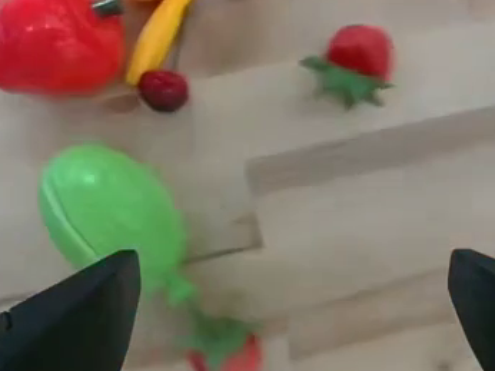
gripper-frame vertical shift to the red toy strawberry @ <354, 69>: Up by 31mm
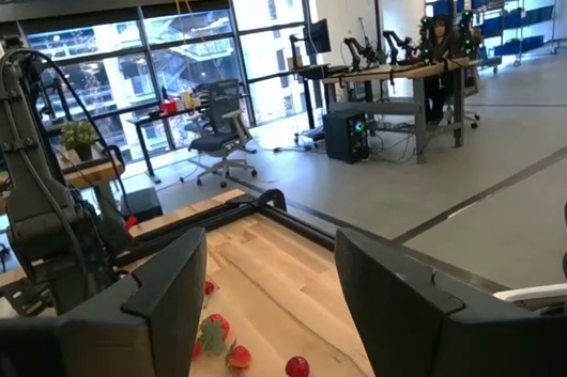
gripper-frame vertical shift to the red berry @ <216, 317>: Down by 253mm
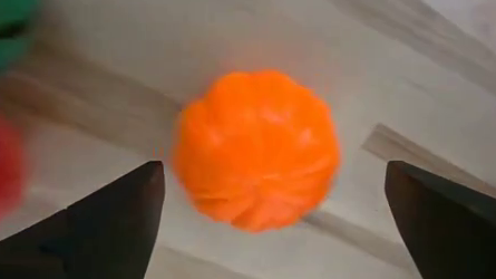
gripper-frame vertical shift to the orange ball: Up by 12mm
